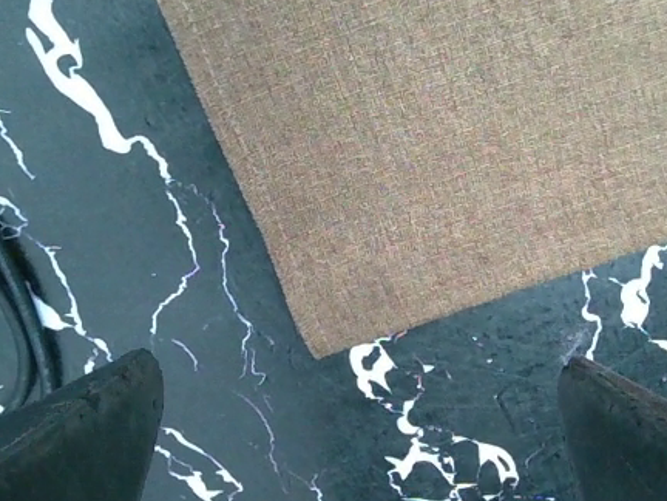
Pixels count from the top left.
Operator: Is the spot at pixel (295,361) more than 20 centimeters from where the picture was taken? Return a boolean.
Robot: true
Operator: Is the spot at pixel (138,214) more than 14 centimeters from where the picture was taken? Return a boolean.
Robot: true
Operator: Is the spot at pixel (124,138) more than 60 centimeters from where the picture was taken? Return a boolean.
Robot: false
